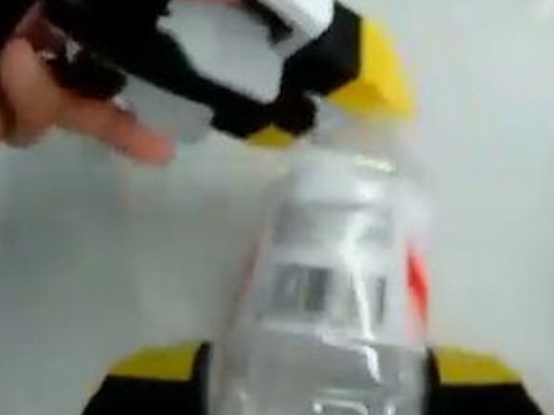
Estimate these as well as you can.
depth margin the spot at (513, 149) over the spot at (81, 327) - 64 millimeters
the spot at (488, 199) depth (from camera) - 191 millimeters
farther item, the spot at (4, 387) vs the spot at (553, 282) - the spot at (553, 282)
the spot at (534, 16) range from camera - 388 millimeters
